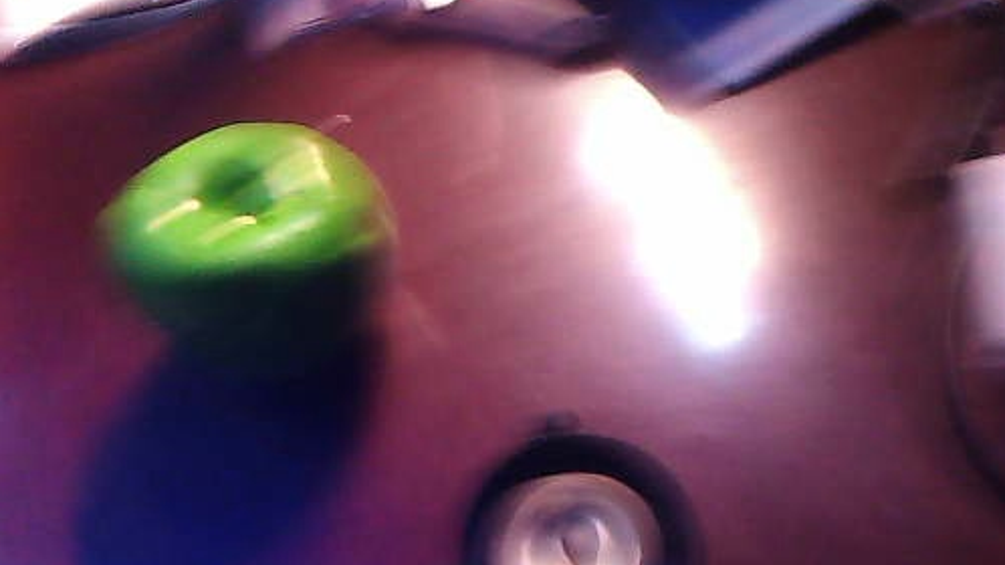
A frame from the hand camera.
How wide must the gripper open to fit around the green apple at [249, 239]? I need it in inches. Number only.
Answer: 3.3
Estimate the distance between the camera and the green apple at [249, 239]. I need it in inches. Number only.
Answer: 11.0
